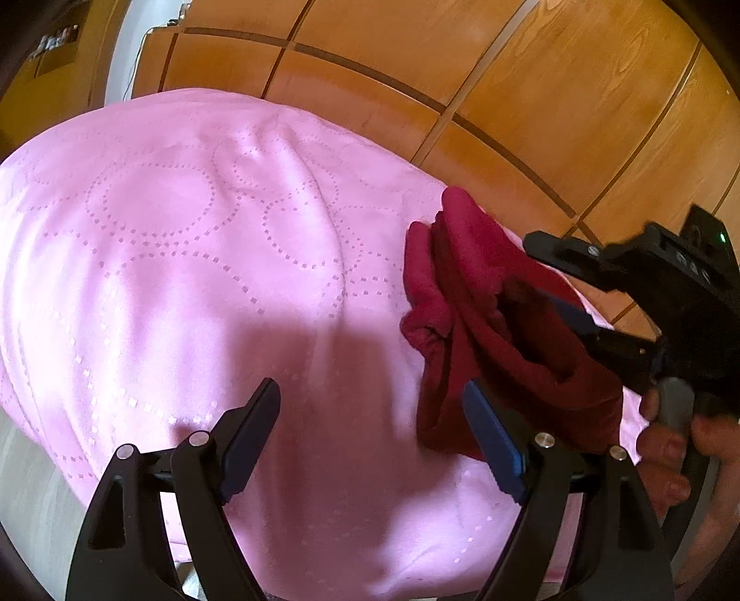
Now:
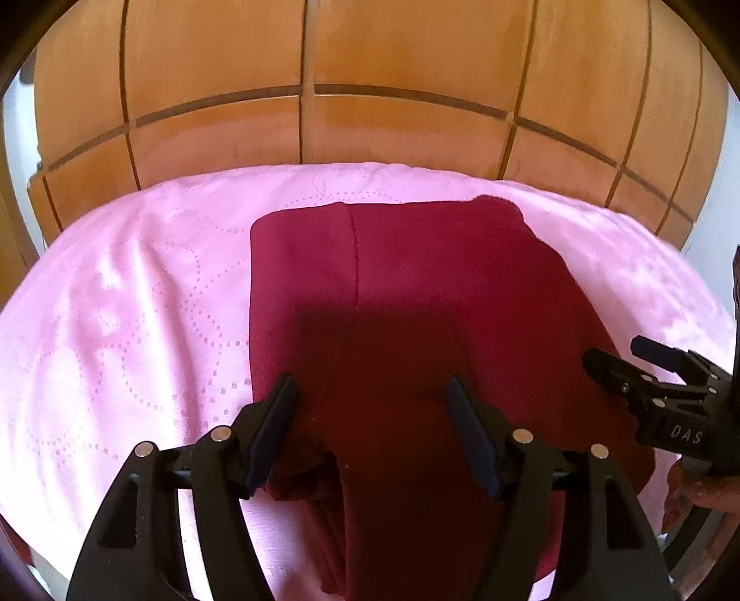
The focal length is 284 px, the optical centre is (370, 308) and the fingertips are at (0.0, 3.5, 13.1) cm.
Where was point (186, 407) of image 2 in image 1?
[339, 274]
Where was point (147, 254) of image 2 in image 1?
[296, 154]
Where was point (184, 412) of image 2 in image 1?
[337, 277]
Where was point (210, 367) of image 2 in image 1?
[351, 261]
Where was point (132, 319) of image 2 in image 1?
[276, 190]
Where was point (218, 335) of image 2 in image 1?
[359, 244]
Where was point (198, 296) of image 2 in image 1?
[337, 209]
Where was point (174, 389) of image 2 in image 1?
[326, 257]
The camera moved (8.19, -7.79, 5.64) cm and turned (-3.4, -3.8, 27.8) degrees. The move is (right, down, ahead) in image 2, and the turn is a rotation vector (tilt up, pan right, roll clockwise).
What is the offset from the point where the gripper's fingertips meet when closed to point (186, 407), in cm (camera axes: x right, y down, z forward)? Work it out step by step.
Match in image 1: (339, 274)
Lens distortion: too large to triangulate
Estimated depth ≈ 12.9 cm
Right of the camera ≈ -10.4 cm
Down from the camera ≈ 5.6 cm
Offset = (right, down, depth) - fingertips = (-10.4, 5.6, 12.9) - (0.0, 3.5, 13.1) = (-10.4, 2.1, -0.2) cm
Between the fingers? no
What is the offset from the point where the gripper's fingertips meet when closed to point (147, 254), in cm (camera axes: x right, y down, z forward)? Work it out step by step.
Match in image 1: (296, 154)
Lens distortion: too large to triangulate
Estimated depth ≈ 21.4 cm
Right of the camera ≈ -22.2 cm
Down from the camera ≈ -5.4 cm
Offset = (right, down, depth) - fingertips = (-22.2, -5.4, 21.4) - (0.0, 3.5, 13.1) = (-22.2, -8.9, 8.3) cm
Between the fingers? no
